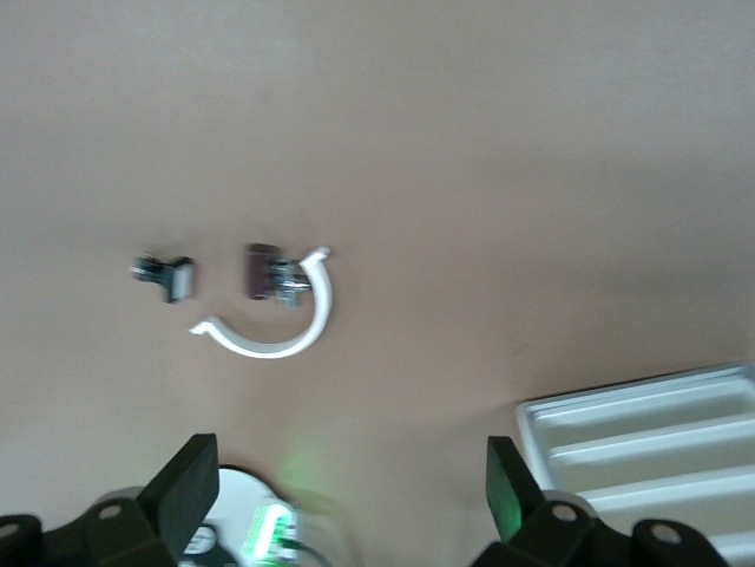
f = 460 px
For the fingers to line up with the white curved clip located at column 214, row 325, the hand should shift 19.7 cm left.
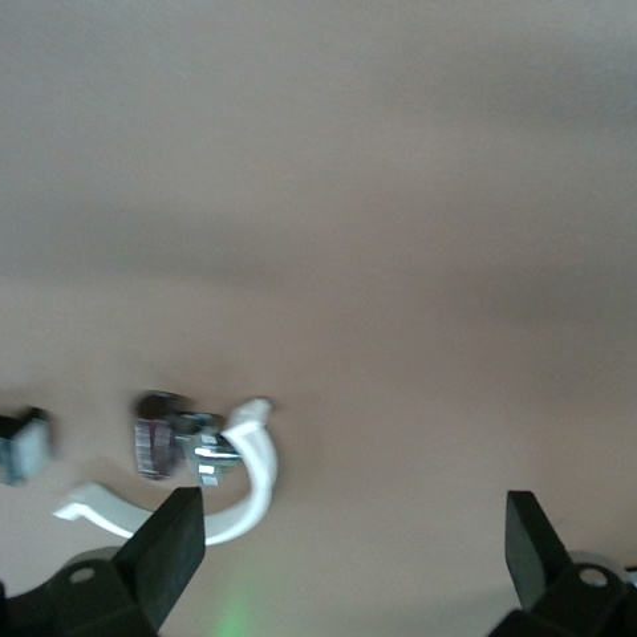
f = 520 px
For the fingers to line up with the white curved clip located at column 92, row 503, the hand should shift 22.1 cm left.
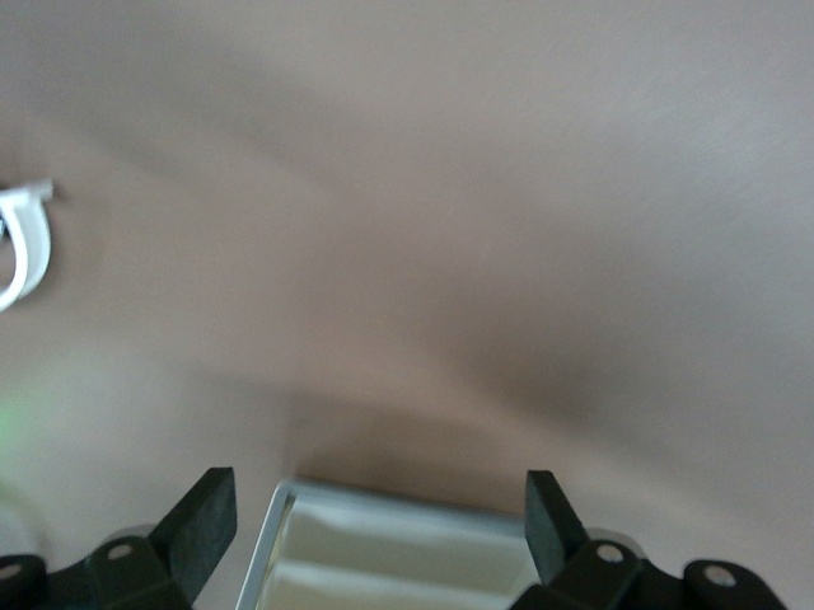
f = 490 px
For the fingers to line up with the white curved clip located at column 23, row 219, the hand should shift 26.2 cm left.
